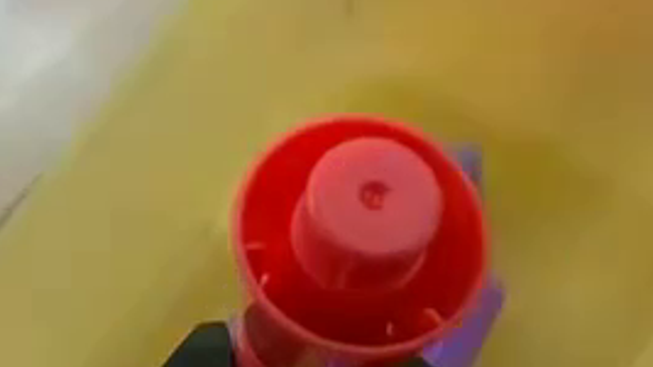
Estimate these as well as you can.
lens-to-surface at (399, 77) distance	22 centimetres.
lens-to-surface at (419, 292) distance	7 centimetres.
lens-to-surface at (223, 118) distance	22 centimetres.
lens-to-surface at (607, 148) distance	21 centimetres.
lens-to-surface at (258, 64) distance	23 centimetres.
